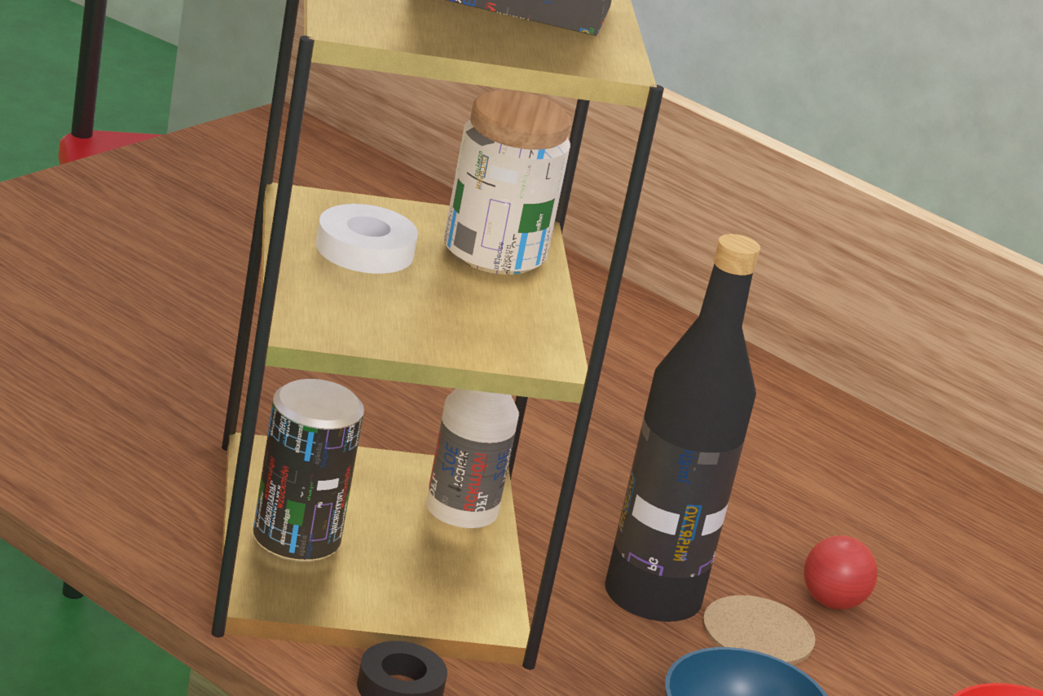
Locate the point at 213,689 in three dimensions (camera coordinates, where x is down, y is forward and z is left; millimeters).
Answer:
(398, 2969, 358)

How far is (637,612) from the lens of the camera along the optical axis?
1.915 m

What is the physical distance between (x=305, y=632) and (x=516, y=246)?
31.3cm

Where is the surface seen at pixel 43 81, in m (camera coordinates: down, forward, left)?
(-0.478, 4.566, 0.856)

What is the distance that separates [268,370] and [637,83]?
621 mm

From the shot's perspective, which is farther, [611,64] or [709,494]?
[709,494]

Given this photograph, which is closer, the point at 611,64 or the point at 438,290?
the point at 611,64

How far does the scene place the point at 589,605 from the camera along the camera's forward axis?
1.917m

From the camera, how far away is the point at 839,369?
2.289m

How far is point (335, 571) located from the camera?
1.868 meters

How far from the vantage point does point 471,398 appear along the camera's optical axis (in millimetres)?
1912

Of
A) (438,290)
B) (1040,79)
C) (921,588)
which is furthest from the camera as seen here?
(1040,79)

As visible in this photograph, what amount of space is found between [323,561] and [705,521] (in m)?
0.282

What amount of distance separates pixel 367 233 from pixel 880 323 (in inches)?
23.13

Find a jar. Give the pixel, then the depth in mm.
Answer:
(508,182), 1804 mm

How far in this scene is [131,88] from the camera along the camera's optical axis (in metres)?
4.607

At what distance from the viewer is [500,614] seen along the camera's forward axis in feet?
6.098

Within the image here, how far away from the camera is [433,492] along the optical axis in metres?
1.954

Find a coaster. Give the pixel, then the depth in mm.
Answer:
(759, 627), 1924 mm
